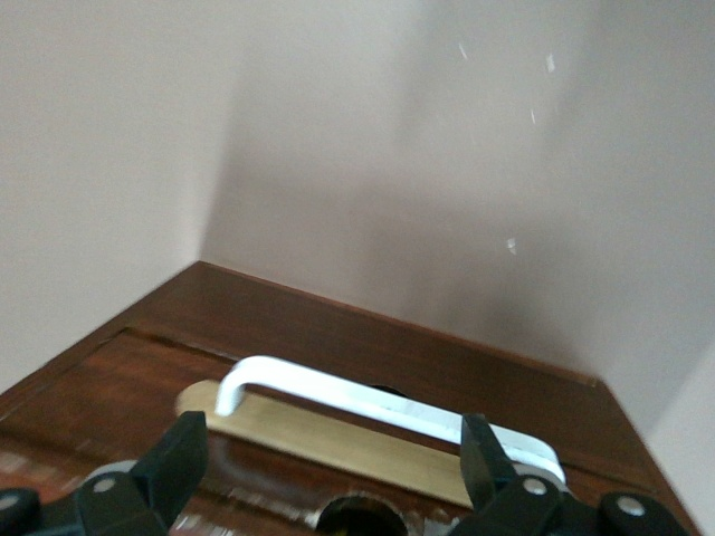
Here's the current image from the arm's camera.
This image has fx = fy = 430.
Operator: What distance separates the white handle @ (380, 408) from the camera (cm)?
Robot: The estimated depth of the white handle @ (380, 408) from the camera is 19.8 cm.
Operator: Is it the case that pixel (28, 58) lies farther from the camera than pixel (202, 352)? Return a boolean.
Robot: True
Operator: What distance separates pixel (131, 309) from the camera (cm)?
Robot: From the lens, pixel (131, 309) is about 27.4 cm away.
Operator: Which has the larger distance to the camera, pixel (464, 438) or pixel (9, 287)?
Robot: Between pixel (464, 438) and pixel (9, 287), the more distant from the lens is pixel (9, 287).
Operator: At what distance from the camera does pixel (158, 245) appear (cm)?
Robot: Pixel (158, 245) has a depth from the camera of 36.5 cm.
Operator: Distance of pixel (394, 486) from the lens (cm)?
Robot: The distance between the camera and pixel (394, 486) comes out to 19.8 cm.
